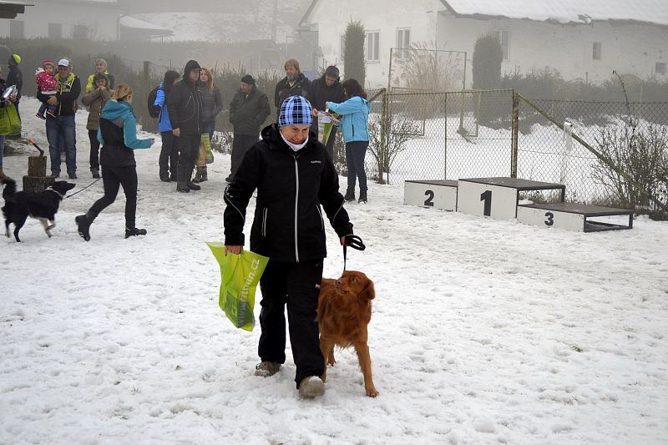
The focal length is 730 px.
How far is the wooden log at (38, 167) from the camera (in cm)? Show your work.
Edge pixels: (37, 155), (37, 177)
Actual size ≈ 29.7 cm
Size in the image = 177 − 155 = 22 px
Depth = focal length × actual size / size in the image = 730 × 29.7 / 22 = 985.5 cm
